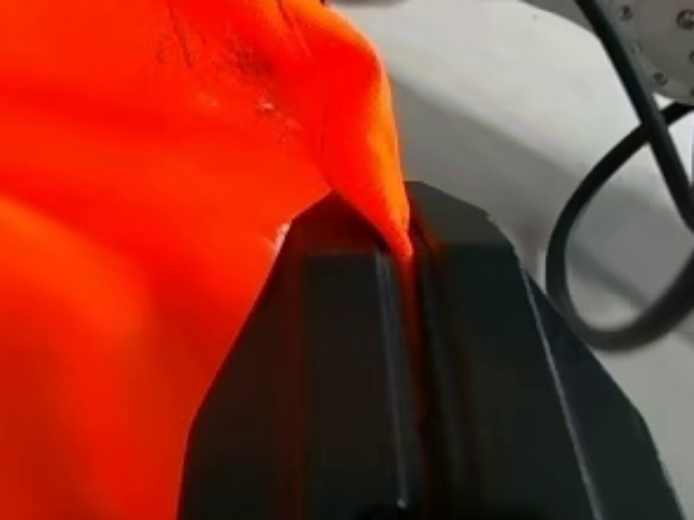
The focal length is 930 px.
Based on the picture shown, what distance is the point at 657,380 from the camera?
0.785ft

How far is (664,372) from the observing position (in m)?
0.24

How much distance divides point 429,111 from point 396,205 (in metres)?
0.22

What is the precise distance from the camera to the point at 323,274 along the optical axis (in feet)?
0.24

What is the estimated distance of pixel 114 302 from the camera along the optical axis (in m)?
0.11

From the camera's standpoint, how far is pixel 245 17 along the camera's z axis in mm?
107

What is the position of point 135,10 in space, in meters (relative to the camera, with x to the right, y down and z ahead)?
(-0.027, -0.032, 0.114)

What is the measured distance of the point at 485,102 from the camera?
317 mm

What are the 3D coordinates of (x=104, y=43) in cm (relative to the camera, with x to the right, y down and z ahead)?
(-3.1, -2.8, 11.5)

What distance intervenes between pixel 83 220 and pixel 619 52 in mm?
150

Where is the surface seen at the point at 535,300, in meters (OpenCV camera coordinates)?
(0.014, 0.003, 0.073)

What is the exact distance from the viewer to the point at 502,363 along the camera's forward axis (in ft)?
0.22

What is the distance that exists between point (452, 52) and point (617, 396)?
0.28m

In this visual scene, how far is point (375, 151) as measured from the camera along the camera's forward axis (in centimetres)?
8.5

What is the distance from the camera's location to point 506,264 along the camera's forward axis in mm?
75

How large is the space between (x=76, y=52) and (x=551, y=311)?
7.2cm

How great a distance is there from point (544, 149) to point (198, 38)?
21.6 cm
